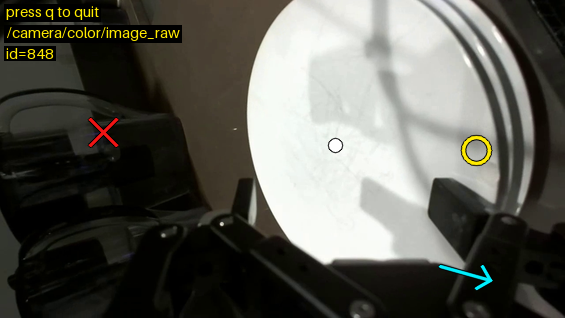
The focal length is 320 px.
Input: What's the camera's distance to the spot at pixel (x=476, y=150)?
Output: 6.0 inches
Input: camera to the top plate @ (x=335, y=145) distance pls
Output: 9.1 inches
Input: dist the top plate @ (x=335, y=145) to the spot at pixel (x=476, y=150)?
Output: 3.7 inches
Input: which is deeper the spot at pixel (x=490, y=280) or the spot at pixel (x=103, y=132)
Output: the spot at pixel (x=103, y=132)
